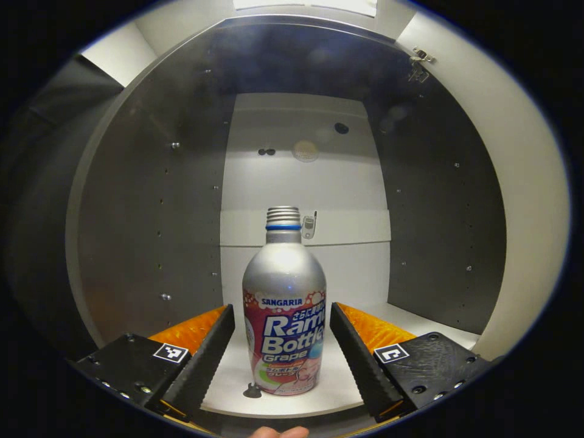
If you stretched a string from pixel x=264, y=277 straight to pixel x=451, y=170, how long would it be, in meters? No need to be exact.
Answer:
approximately 0.27 meters
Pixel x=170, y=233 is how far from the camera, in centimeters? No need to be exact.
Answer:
approximately 16 centimeters
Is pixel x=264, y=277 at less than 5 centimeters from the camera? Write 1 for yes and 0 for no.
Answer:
0
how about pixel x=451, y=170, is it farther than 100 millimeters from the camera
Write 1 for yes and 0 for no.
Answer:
1
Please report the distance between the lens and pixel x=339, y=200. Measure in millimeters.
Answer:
approximately 356 millimeters
